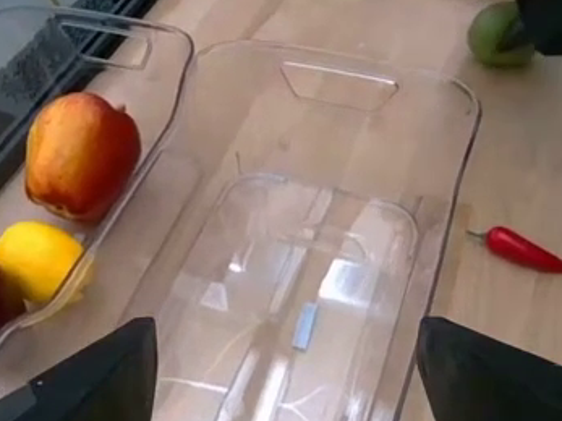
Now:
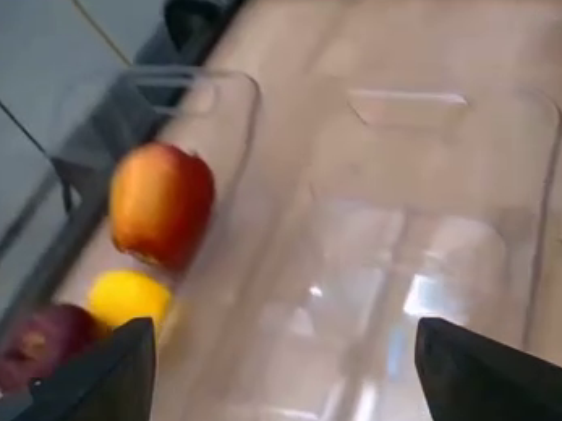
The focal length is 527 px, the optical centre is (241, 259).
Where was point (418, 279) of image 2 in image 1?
[336, 258]
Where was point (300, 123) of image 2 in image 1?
[234, 91]
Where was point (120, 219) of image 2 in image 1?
[36, 169]
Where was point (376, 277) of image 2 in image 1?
[297, 254]
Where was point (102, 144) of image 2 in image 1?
[24, 89]
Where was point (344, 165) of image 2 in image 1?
[273, 139]
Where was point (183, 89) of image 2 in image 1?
[116, 40]
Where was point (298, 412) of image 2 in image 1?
[207, 384]
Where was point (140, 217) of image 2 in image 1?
[57, 169]
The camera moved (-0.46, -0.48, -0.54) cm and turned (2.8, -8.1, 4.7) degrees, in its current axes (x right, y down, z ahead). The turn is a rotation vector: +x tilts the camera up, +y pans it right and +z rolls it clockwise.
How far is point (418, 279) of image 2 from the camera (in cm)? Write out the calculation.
Same point in image 1: (336, 258)
Lens distortion: small
Corrected for the turn = (336, 258) rotated by (-2.8, 8.1, -4.7) degrees = (416, 273)
Shift in y = 273 − 279 = -6 px, too small to triangulate
Depth by eye ≈ 35.0 cm
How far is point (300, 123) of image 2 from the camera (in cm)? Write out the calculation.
Same point in image 1: (234, 91)
Lens distortion: small
Corrected for the turn = (234, 91) rotated by (-2.8, 8.1, -4.7) degrees = (296, 116)
Shift in y = 116 − 123 = -7 px, too small to triangulate
Depth by eye ≈ 47.1 cm
